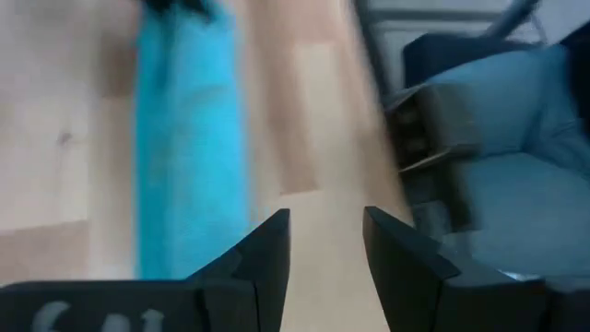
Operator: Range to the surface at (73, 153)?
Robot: Approximately 16.9 centimetres
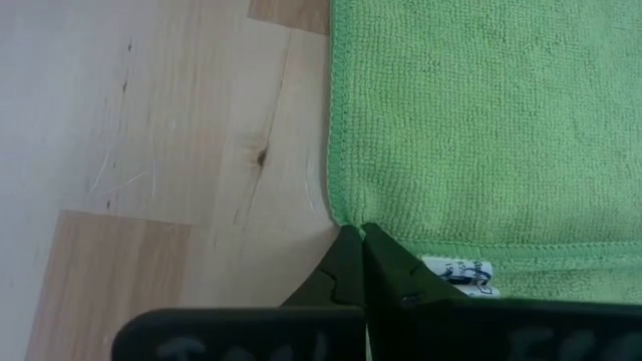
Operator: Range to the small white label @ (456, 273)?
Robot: Approximately 10.4 centimetres
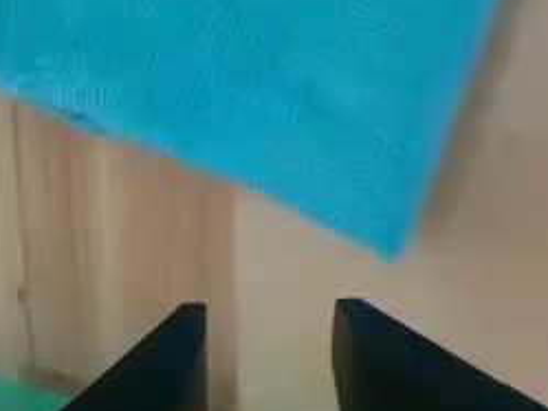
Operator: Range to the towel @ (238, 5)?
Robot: Approximately 17.4 centimetres
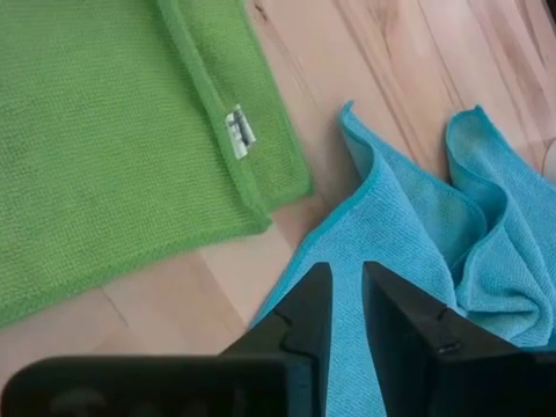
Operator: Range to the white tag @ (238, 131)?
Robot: Approximately 20.4 centimetres
